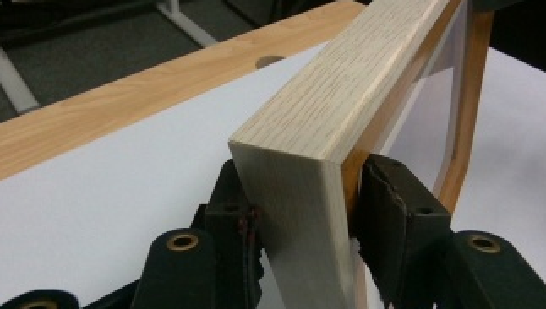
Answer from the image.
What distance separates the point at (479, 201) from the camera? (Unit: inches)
Approximately 12.2 inches
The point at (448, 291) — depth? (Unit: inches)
Approximately 2.7 inches
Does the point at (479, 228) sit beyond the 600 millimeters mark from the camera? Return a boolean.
False
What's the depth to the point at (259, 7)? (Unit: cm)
Approximately 182.3 centimeters
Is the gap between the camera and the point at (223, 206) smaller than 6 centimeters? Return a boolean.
False
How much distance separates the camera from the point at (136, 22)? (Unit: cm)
Approximately 171.8 centimeters
